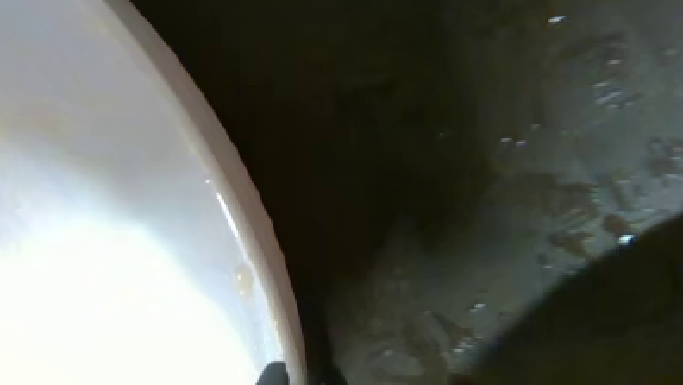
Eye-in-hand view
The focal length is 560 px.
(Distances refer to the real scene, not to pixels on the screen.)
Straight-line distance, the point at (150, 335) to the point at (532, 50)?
That's roughly 8.1cm.

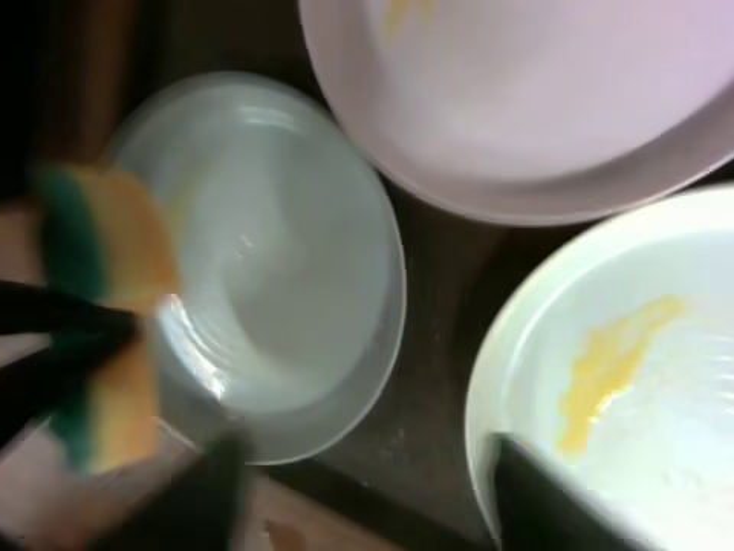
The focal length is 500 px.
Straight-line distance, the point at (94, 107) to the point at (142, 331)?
That's roughly 16.8cm.

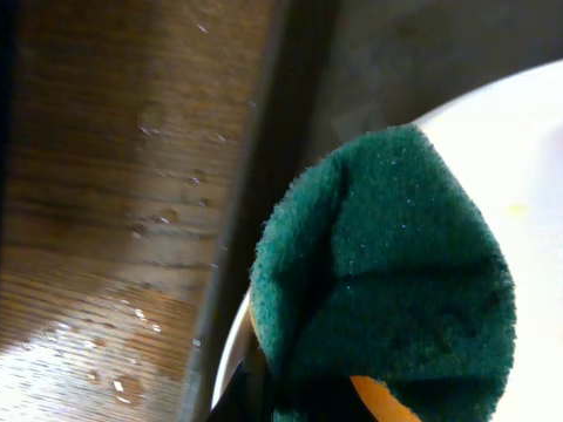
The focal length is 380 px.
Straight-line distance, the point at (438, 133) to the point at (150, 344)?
That's roughly 10.1cm.

